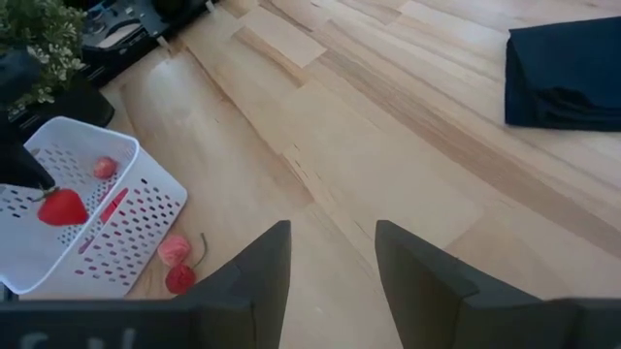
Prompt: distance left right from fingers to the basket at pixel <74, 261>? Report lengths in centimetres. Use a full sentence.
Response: The left-right offset of the basket at pixel <74, 261> with respect to the end effector is 20.4 cm to the left.

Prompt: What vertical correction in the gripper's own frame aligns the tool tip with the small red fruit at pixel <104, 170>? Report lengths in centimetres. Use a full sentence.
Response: The up/down offset of the small red fruit at pixel <104, 170> from the tool axis, in the gripper's frame, is 8.0 cm down.

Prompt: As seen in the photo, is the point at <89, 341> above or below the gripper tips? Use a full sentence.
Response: In the photo, the point at <89, 341> is below the gripper tips.

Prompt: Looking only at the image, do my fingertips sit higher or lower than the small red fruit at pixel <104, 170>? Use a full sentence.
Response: In the image, the fingertips appear lower than the small red fruit at pixel <104, 170>.

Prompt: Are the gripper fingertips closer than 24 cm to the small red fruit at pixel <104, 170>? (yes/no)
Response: no

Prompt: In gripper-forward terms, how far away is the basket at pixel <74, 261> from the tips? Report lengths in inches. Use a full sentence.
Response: The forward offset of the basket at pixel <74, 261> from the gripper's fingertips along the approach axis is 4.7 in.

